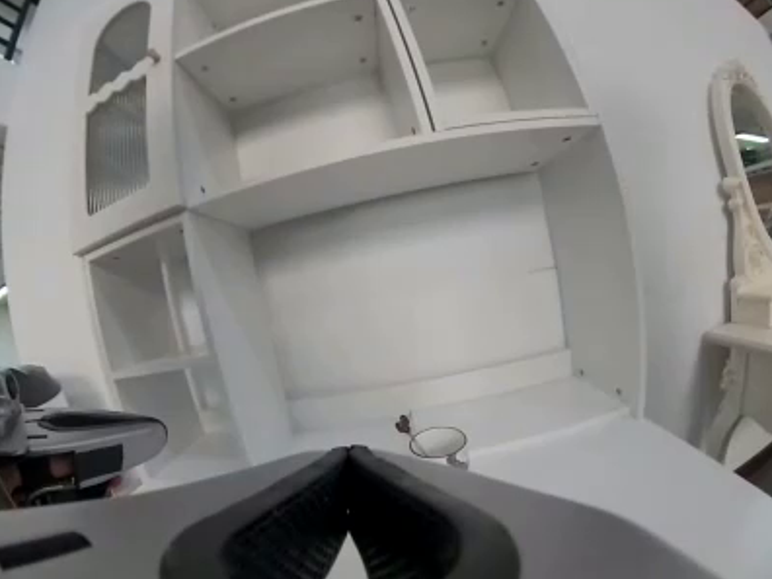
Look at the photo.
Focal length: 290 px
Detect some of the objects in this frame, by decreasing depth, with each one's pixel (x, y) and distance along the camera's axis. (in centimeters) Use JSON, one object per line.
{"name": "white shelf", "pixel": [135, 322], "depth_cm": 56.7}
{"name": "white shelf", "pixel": [400, 166], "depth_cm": 46.0}
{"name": "white shelf", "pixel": [195, 359], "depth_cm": 45.6}

